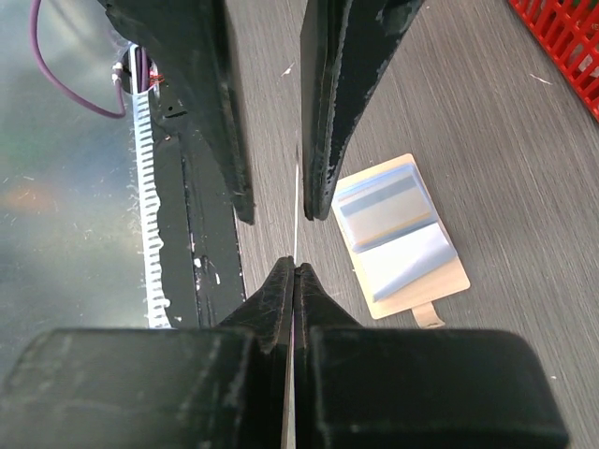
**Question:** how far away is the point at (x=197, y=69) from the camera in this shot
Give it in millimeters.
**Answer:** I'd say 81 millimeters.

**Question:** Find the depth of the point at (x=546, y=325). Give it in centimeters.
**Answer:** Around 34.8 centimeters.

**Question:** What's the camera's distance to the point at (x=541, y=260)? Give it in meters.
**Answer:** I'd estimate 0.360 meters.

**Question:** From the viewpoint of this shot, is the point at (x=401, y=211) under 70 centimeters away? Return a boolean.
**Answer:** True

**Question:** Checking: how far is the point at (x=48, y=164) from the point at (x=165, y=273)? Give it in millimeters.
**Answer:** Looks like 264 millimeters.

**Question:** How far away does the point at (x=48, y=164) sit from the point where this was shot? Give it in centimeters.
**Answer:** Depth: 53.1 centimeters.

